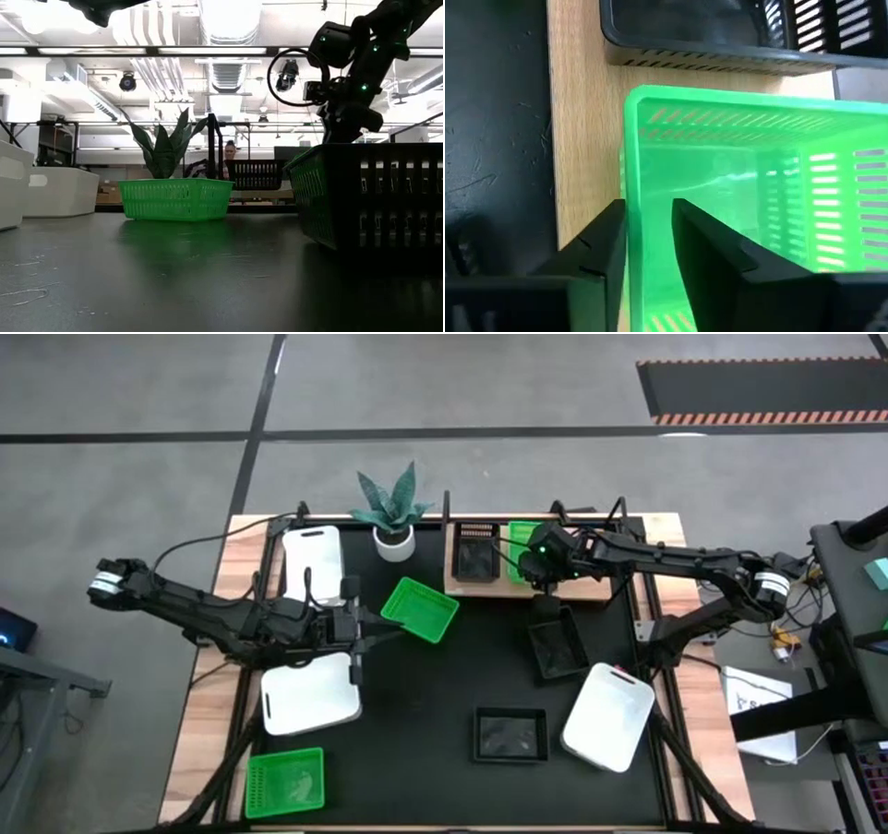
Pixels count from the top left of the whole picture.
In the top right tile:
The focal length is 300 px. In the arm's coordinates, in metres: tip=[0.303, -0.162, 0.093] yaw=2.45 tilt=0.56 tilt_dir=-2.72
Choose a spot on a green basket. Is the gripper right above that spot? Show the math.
Green basket: at (768, 175)
Going straight down, the gripper lands at: (606, 212)
Error right in the picture ≈ 0.101 m
Error up in the picture ≈ 0.024 m
Picture right, in the arm's axes = (cos(yaw), sin(yaw)) = (cos(2.45), sin(2.45)) = (-0.770, 0.638)
Picture up, in the arm's axes = (-sin(yaw), cos(yaw)) = (-0.638, -0.770)
Move = error right × picture right + error up × picture up = 0.101 × (-0.770, 0.638) + 0.024 × (-0.638, -0.770) = (-0.093, 0.046) m
Goal = tip + move = (0.303, -0.162) + (-0.093, 0.046) = (0.210, -0.116) m
Length of the move = √((-0.093)² + 0.046²) = 0.104 m
Lined up (within 0.02 m)? 0.104 ≥ 0.02, so no
